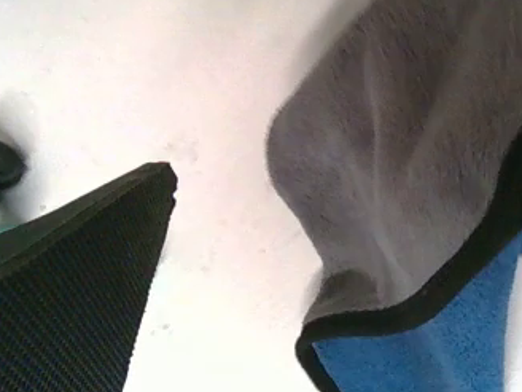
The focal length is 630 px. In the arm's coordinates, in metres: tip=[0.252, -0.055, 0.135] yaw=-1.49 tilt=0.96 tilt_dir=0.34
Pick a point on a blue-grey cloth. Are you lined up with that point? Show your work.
Blue-grey cloth: pixel (455, 133)
Where the gripper would land if it went straight down: (389, 166)
Gap right in the picture ≈ 0.023 m
Gap up in the picture ≈ 0.011 m
Picture right, in the arm's axes = (cos(yaw), sin(yaw)) = (cos(-1.49), sin(-1.49)) = (0.081, -0.997)
Picture up, in the arm's axes = (-sin(yaw), cos(yaw)) = (0.997, 0.081)
Move = gap right * picture right + gap up * picture up = 0.023 * (0.081, -0.997) + 0.011 * (0.997, 0.081) = (0.013, -0.022) m
Target = tip + move = (0.252, -0.055) + (0.013, -0.022) = (0.265, -0.077) m
Length of the move = sqrt(0.013^2 + (-0.022)^2) = 0.026 m
Lined up (within 0.02 m)? 0.026 >= 0.02, so no
